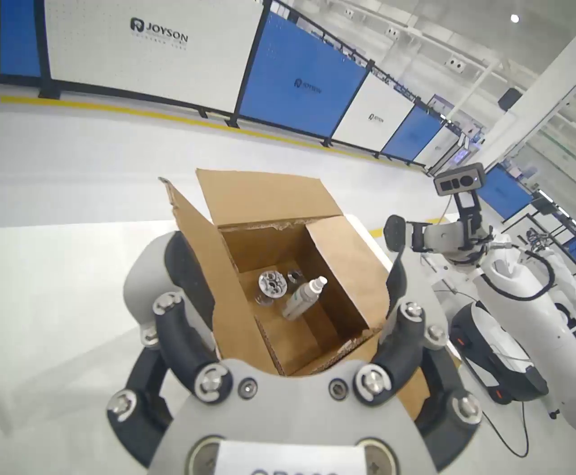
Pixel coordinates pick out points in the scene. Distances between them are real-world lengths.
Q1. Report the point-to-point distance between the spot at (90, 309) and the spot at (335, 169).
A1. 116.3 inches

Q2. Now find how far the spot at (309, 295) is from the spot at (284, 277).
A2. 4.9 inches

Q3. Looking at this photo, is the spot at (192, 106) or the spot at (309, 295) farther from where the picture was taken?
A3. the spot at (192, 106)

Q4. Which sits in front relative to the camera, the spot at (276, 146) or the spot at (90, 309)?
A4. the spot at (90, 309)

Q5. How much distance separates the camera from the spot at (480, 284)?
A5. 13.4 inches

